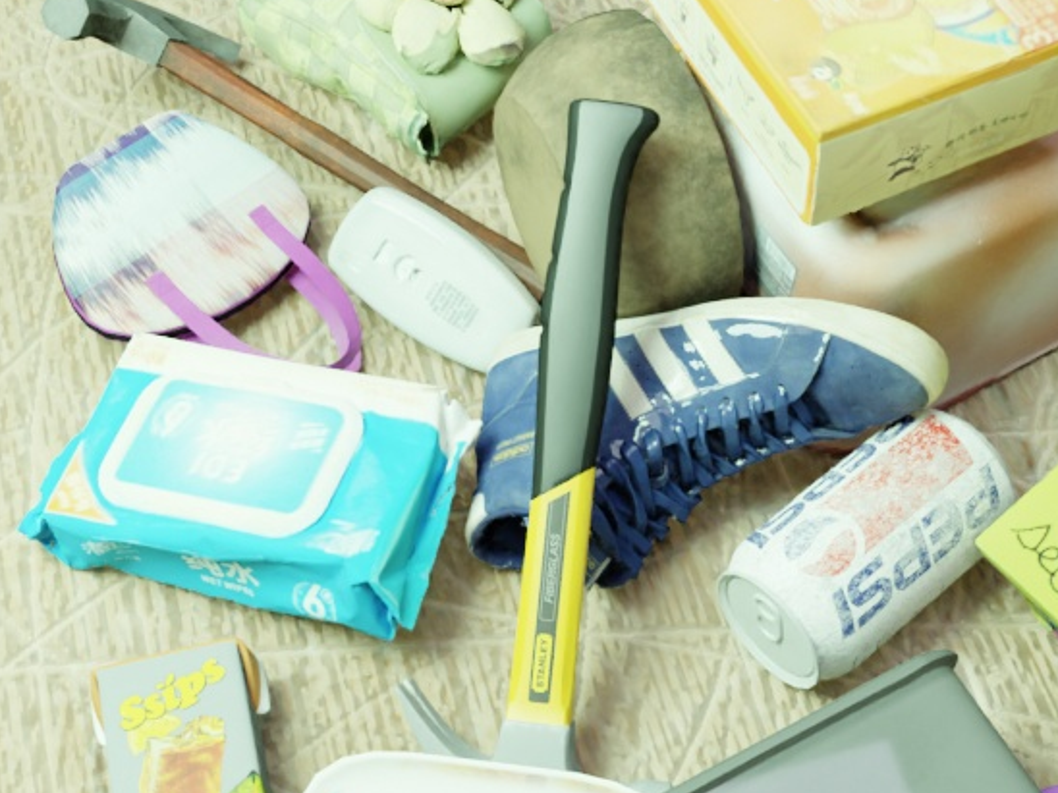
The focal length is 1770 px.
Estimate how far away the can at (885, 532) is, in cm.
83.5
